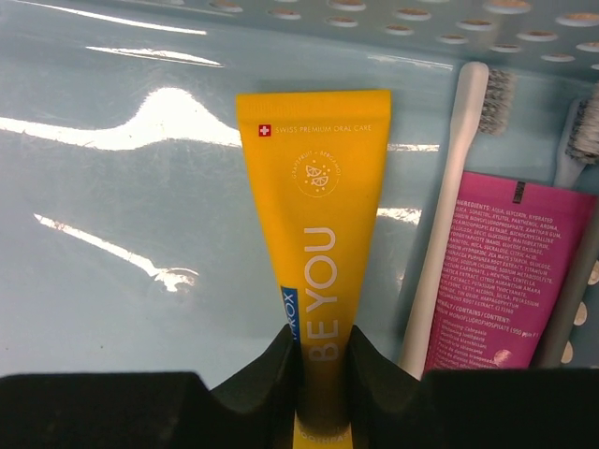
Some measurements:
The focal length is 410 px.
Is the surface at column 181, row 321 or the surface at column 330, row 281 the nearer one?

surface at column 330, row 281

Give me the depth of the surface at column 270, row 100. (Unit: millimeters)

121

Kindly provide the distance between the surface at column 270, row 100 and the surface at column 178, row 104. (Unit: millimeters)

31

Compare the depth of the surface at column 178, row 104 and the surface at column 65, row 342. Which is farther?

surface at column 65, row 342

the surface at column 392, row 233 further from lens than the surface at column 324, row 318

Yes

